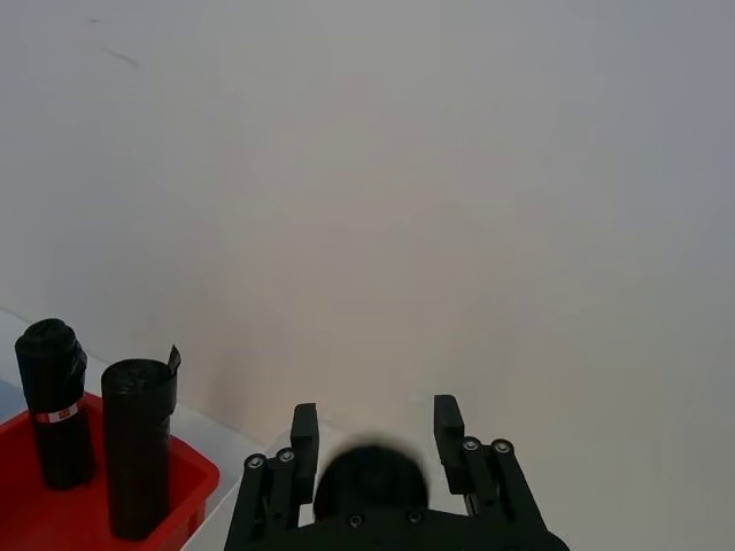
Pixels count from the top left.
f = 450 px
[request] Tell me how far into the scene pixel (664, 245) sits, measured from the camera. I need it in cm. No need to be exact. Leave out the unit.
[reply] 28
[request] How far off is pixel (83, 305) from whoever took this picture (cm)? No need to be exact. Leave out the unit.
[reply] 53
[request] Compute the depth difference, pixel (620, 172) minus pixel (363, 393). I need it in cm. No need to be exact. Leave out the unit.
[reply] -14
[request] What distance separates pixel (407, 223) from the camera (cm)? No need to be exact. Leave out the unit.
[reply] 34
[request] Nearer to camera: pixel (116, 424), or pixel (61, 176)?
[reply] pixel (116, 424)
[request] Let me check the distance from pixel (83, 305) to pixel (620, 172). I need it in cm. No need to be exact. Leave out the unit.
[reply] 56
